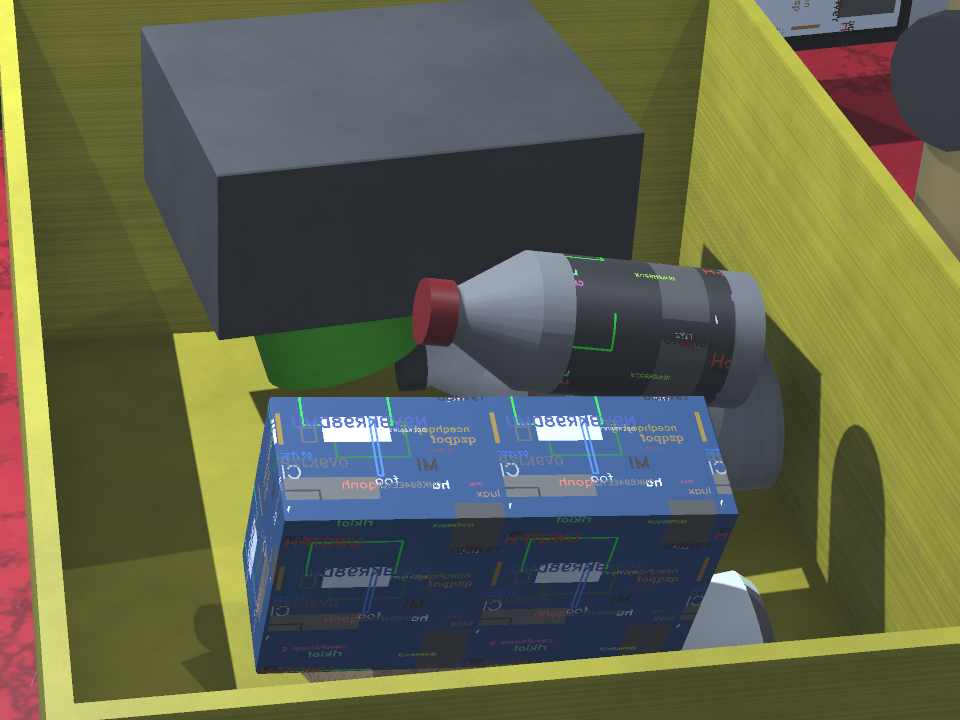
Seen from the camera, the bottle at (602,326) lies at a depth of 101.0 cm.
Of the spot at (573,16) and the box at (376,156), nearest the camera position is the box at (376,156).
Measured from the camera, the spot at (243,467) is 120.5 cm away.
